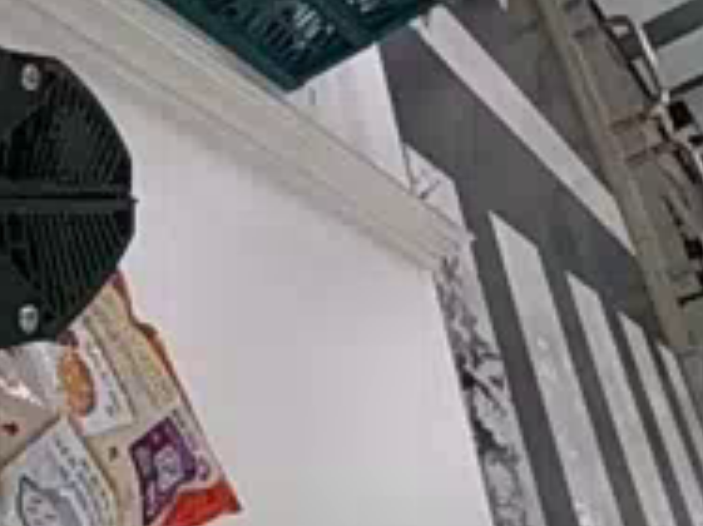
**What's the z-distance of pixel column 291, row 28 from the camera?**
approx. 511 mm

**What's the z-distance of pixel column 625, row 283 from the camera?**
approx. 5535 mm

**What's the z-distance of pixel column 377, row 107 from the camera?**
approx. 699 mm

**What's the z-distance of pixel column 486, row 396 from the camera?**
approx. 2702 mm

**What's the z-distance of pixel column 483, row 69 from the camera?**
approx. 4507 mm

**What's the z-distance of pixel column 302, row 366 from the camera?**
approx. 446 mm

